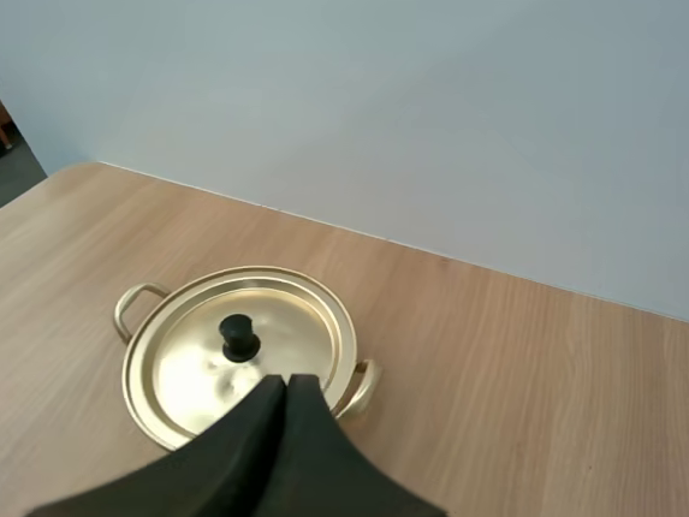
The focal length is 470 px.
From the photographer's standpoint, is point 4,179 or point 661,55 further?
point 4,179

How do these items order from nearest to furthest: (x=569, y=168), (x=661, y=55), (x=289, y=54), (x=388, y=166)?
(x=661, y=55) → (x=569, y=168) → (x=289, y=54) → (x=388, y=166)

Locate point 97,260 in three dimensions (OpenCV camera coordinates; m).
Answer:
(-0.281, 0.002, 0.528)

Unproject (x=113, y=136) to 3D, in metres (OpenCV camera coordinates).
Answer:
(-0.311, -0.165, 0.626)

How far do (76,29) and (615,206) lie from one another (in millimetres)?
591

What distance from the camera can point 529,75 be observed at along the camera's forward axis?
1.182ft

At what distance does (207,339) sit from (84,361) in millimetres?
159

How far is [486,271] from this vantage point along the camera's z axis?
1.643ft

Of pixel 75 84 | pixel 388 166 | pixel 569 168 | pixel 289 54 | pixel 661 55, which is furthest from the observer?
pixel 75 84

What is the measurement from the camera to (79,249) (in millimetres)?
542

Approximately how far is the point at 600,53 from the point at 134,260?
1.597 feet

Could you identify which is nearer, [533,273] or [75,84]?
[533,273]

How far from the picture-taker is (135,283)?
19.73 inches

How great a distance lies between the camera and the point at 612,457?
0.35 meters

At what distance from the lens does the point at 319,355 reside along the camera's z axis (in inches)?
13.62

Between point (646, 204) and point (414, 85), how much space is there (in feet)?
0.72

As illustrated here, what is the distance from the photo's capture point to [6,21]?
22.21 inches

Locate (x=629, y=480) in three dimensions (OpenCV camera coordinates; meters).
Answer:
(0.211, 0.164, 0.339)

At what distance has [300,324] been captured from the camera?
36.8cm

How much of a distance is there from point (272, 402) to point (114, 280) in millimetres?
469

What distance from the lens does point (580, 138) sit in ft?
1.23

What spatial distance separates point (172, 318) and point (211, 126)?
10.22 inches
